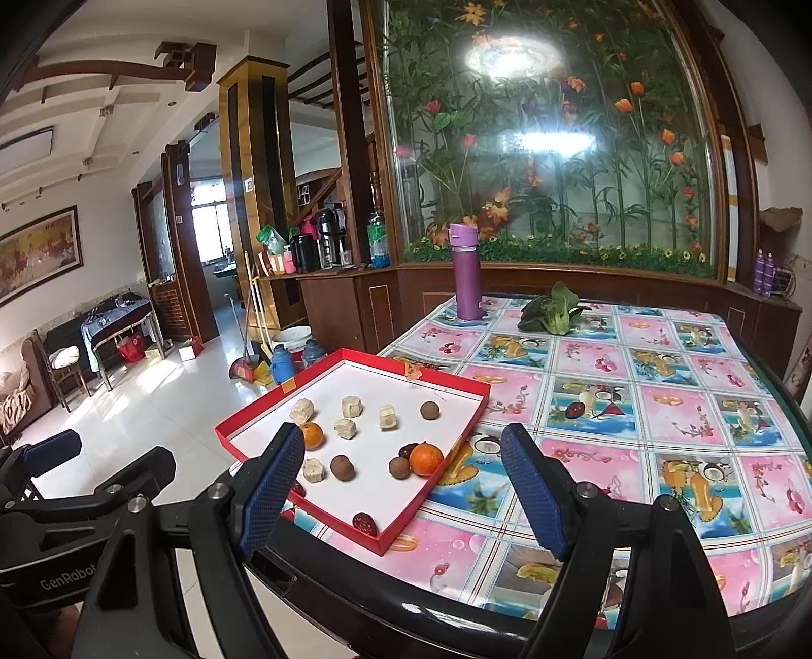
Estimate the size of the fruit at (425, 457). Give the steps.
Actual span: about 3.3 cm
Endpoints: (413, 471), (436, 446)
Apparent span = sqrt((436 - 413)^2 + (471 - 446)^2) = 34 px
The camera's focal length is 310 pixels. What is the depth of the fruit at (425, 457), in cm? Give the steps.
Depth = focal length * actual span / apparent span = 310 * 3.3 / 34 = 30.1 cm
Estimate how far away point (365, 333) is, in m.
1.748
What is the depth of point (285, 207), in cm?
205.0
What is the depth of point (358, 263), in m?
1.743
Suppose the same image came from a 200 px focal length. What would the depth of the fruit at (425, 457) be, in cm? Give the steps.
Depth = focal length * actual span / apparent span = 200 * 3.3 / 34 = 19.4 cm
